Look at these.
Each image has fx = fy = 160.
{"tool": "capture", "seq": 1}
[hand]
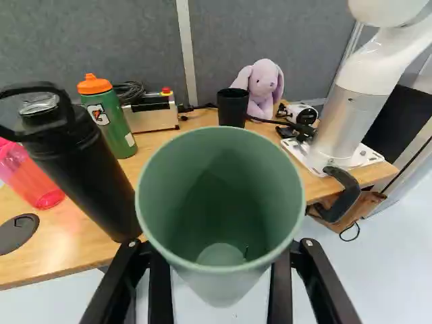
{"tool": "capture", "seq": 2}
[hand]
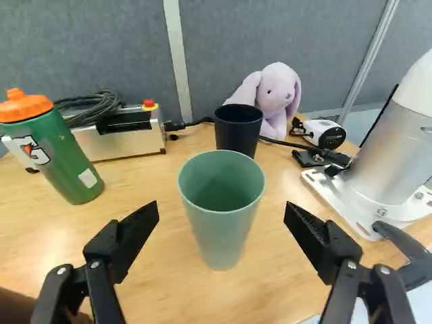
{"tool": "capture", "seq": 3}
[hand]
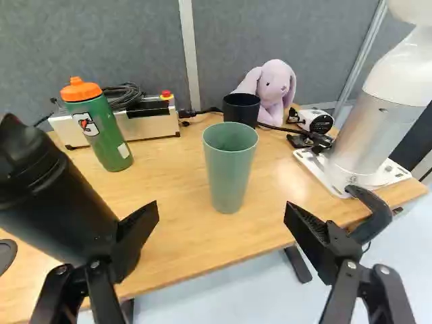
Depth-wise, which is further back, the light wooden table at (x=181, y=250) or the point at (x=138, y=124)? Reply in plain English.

Between the light wooden table at (x=181, y=250) and the point at (x=138, y=124), the object deeper in the scene is the point at (x=138, y=124).

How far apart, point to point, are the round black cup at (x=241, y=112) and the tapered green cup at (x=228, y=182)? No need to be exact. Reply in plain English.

In the real scene, the round black cup at (x=241, y=112) and the tapered green cup at (x=228, y=182) are separated by 169 mm, point to point.

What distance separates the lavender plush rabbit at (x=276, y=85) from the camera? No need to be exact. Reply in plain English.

The lavender plush rabbit at (x=276, y=85) appears at a camera distance of 502 mm.

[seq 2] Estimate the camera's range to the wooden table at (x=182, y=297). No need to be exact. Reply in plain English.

The wooden table at (x=182, y=297) has a depth from the camera of 217 mm.

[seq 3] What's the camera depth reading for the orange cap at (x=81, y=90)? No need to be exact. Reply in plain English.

The distance from the camera to the orange cap at (x=81, y=90) is 292 mm.

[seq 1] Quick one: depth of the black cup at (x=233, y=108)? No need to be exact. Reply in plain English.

Along the camera's viewing axis, the black cup at (x=233, y=108) is 407 mm out.

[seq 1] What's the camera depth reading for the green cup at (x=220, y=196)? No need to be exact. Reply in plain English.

The green cup at (x=220, y=196) has a depth from the camera of 154 mm.

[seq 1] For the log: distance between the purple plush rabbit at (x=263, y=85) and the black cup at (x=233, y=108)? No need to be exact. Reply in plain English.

As the crow flies, the purple plush rabbit at (x=263, y=85) to the black cup at (x=233, y=108) is 243 mm.

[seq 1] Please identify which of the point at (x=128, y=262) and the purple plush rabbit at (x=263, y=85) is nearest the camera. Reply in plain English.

Looking at the point at (x=128, y=262) and the purple plush rabbit at (x=263, y=85), the camera sits closer to the point at (x=128, y=262).

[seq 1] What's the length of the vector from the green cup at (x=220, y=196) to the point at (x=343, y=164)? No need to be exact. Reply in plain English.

The estimated distance from the point at (x=343, y=164) to the green cup at (x=220, y=196) is 434 mm.

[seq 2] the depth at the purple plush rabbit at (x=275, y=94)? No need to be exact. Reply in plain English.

The distance between the lens and the purple plush rabbit at (x=275, y=94) is 427 mm.

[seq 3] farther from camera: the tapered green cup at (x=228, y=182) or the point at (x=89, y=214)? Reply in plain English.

Seen from the camera, of the tapered green cup at (x=228, y=182) and the point at (x=89, y=214) the further one is the tapered green cup at (x=228, y=182).

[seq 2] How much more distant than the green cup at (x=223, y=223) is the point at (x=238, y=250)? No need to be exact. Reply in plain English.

The depth gap between the green cup at (x=223, y=223) and the farther point at (x=238, y=250) is 66 mm.

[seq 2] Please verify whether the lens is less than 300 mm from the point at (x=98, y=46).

No.

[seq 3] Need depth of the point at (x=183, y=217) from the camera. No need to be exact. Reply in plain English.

From the lens, the point at (x=183, y=217) is about 326 mm away.

